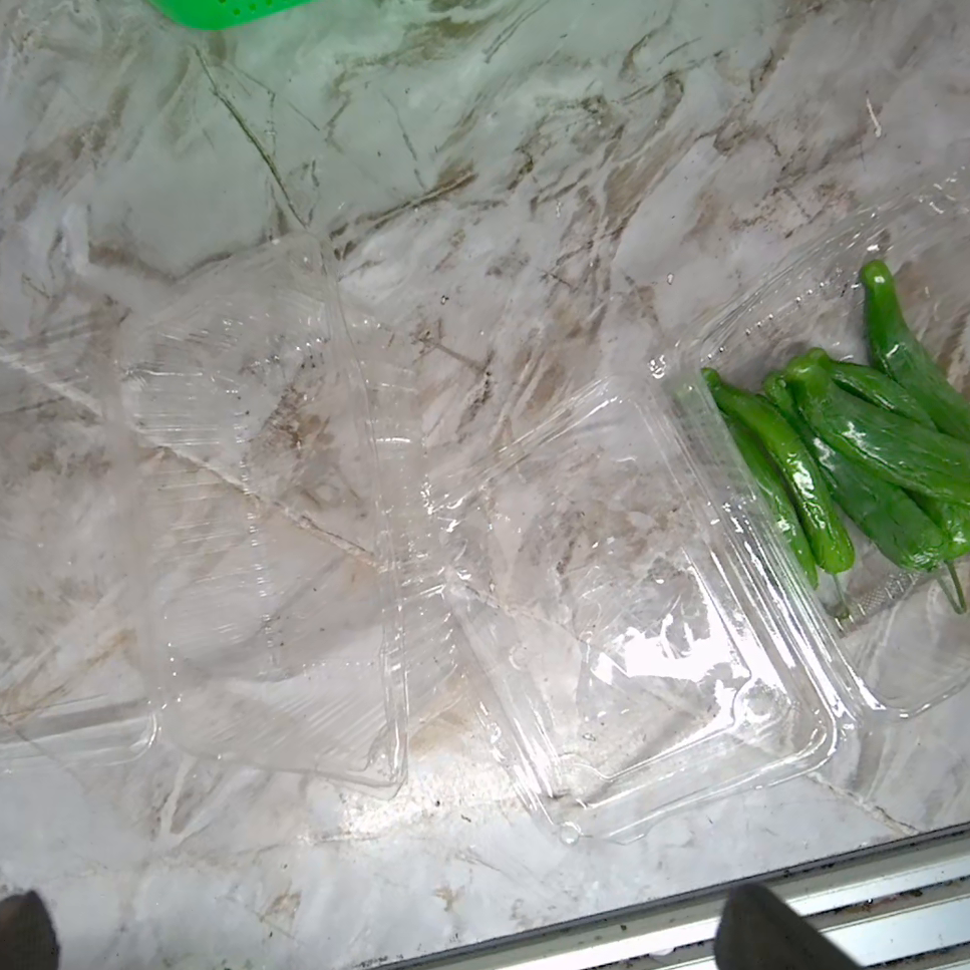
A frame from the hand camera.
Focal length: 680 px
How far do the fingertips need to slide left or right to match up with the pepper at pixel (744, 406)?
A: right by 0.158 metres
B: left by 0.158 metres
A: right by 0.158 metres
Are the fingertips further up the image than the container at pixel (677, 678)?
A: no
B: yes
A: no
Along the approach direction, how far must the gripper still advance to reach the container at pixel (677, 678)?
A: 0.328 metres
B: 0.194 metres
B: 0.194 metres
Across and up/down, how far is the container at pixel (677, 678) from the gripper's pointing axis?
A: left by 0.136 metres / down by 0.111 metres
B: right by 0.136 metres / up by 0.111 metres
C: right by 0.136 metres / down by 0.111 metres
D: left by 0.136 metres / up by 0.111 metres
C: right by 0.136 metres / down by 0.111 metres
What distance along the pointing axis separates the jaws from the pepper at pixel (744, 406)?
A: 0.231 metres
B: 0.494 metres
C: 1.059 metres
A: 0.231 metres
